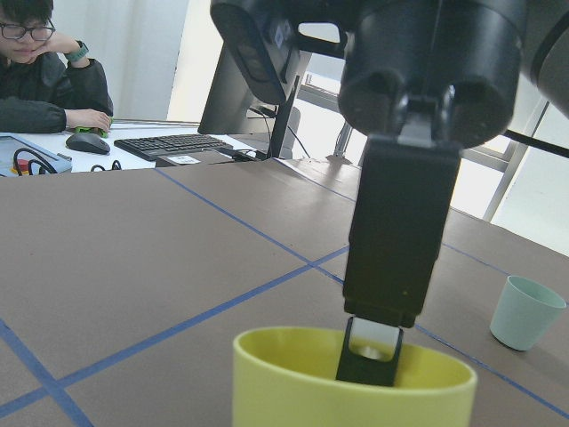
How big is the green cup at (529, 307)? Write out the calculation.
Real span: about 10.0 cm
Edge pixels: (512, 348), (540, 284)
Span in pixels = sqrt((540 - 512)^2 + (348 - 284)^2) = 70 px
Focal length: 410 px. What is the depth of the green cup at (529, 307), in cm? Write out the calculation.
Distance = focal length * real span / span in pixels = 410 * 10.0 / 70 = 58.6 cm
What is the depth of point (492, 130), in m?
0.171
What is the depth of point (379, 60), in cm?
16.6
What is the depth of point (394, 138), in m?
0.131
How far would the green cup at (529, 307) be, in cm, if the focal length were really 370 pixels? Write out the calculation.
Distance = focal length * real span / span in pixels = 370 * 10.0 / 70 = 52.9 cm
